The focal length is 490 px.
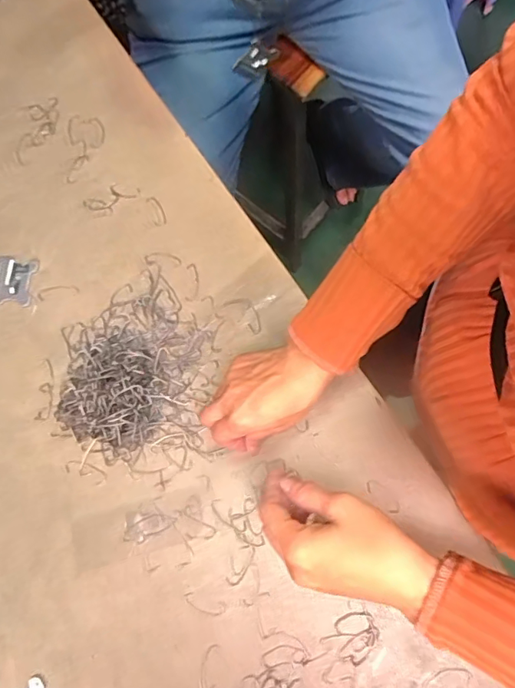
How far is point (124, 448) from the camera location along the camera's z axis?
46.6cm

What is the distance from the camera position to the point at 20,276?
531 mm

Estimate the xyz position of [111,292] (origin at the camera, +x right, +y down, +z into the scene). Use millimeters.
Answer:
(-147, -49, 519)

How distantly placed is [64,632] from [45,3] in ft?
2.259

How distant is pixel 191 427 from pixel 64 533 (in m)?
0.150

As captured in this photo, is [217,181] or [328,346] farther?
[217,181]

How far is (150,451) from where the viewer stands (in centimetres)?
46.7

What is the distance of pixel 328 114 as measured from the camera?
45.96 inches

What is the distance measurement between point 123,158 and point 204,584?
1.465 ft

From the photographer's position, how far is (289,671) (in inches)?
15.94

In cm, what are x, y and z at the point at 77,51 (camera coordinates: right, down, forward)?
(-20.5, -33.2, 61.4)

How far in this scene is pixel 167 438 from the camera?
47.0cm

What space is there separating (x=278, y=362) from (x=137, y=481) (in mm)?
184

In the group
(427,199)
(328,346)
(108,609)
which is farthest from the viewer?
(108,609)

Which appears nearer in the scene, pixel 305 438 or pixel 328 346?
pixel 328 346

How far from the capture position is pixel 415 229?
0.333m

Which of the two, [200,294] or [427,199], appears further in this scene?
[200,294]

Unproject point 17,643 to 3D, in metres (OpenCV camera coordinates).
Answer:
(-0.212, 0.268, 0.429)

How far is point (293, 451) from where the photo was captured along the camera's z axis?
0.462m

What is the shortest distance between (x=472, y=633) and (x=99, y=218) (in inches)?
19.67

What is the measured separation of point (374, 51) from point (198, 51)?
0.251 meters

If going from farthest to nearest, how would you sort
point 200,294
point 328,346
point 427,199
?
point 200,294, point 328,346, point 427,199

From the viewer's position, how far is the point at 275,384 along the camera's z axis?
394mm
